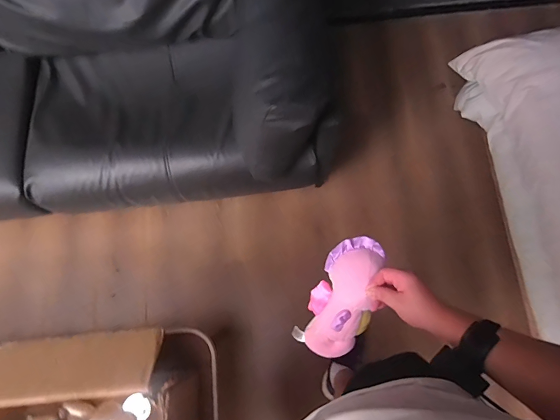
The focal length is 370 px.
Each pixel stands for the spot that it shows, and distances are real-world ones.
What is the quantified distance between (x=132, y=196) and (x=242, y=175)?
38.3 centimetres

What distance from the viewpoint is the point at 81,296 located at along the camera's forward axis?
1.422 m

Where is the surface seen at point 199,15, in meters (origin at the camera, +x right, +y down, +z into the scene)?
(-0.266, -0.646, 1.212)

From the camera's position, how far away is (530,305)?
4.071ft

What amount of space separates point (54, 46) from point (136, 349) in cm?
115.6

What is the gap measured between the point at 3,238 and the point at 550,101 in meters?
2.041

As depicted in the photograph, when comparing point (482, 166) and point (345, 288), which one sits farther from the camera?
point (482, 166)

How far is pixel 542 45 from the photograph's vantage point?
1122 mm

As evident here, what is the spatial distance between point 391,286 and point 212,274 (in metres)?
1.004

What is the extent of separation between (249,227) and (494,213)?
104.4cm

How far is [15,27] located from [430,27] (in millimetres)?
1675

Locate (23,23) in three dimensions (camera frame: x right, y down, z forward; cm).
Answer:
(-83.2, -60.6, 118.8)

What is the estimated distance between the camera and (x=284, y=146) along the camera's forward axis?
3.316ft

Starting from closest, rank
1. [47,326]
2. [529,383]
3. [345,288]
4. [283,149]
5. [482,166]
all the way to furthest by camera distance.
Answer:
[529,383] → [345,288] → [283,149] → [47,326] → [482,166]

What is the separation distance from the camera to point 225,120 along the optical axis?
1.129 metres

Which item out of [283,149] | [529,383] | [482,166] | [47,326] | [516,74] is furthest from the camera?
[482,166]

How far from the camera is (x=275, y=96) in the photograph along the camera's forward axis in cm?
78.3

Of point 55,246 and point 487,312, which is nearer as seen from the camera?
point 487,312

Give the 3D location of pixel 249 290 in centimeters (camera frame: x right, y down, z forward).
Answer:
(-12.6, 33.0, 149.1)

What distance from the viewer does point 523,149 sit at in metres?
1.240

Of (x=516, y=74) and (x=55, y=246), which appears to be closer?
(x=516, y=74)

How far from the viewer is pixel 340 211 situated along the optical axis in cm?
152.1

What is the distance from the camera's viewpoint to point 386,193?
145.5 centimetres
